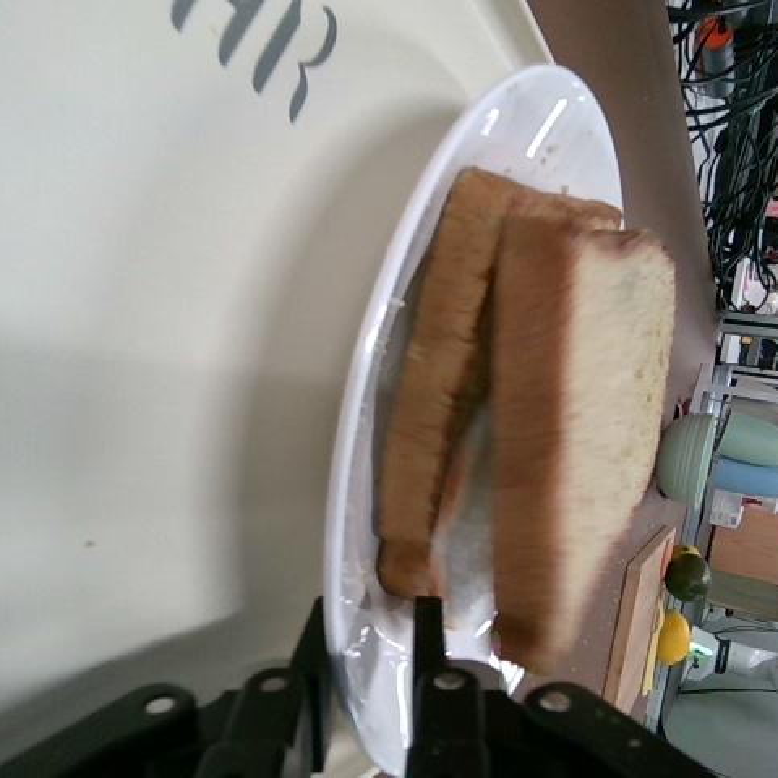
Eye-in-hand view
end effector to the plate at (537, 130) axial: 4 cm
sideways and up-down TCP shift to the plate: right 5 cm, up 14 cm
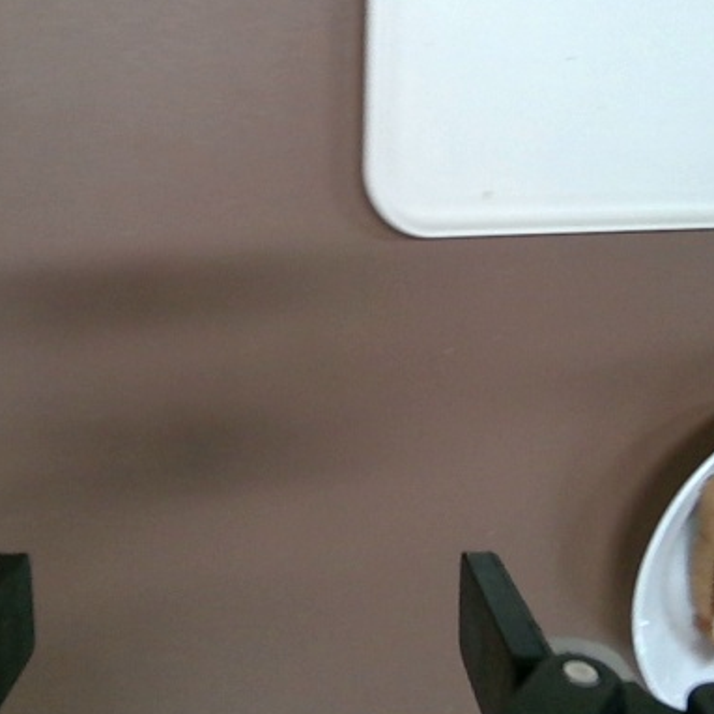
end effector to the plate at (675, 658) axial: 25 cm
sideways and up-down TCP shift to the plate at (675, 658): right 24 cm, down 18 cm
